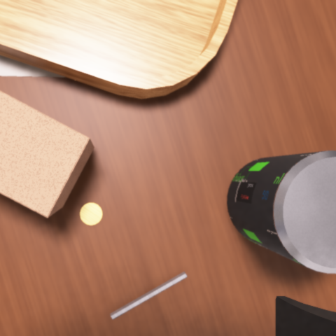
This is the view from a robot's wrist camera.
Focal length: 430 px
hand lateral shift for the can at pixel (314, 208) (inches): right: 4
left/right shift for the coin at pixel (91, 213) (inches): left: 1
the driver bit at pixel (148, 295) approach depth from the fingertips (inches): 8
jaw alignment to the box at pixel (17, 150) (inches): left: 3, up: 3
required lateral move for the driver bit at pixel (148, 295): right
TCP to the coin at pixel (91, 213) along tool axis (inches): 8
